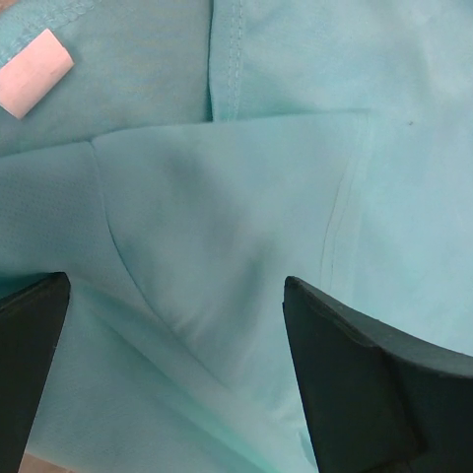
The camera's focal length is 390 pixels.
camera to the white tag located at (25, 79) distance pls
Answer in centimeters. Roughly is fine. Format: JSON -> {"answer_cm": 12}
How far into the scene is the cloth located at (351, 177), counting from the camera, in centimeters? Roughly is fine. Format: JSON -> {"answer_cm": 20}
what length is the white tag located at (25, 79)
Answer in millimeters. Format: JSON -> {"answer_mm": 28}
